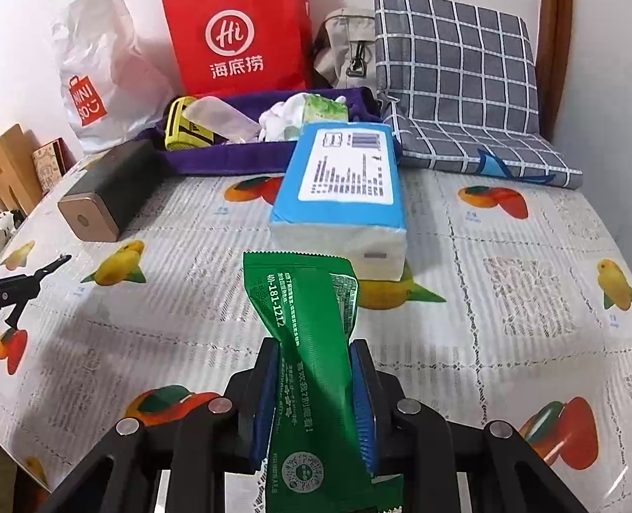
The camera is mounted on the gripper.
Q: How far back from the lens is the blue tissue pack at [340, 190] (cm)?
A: About 20.6 cm.
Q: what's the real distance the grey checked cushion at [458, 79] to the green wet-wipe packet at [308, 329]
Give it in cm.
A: About 43.1 cm.
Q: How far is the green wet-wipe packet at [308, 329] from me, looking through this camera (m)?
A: About 0.118 m.
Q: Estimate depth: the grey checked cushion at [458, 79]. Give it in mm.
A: About 360 mm.
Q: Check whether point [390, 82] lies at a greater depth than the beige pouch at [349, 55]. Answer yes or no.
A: No.
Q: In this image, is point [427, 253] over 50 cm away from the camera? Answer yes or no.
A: No.
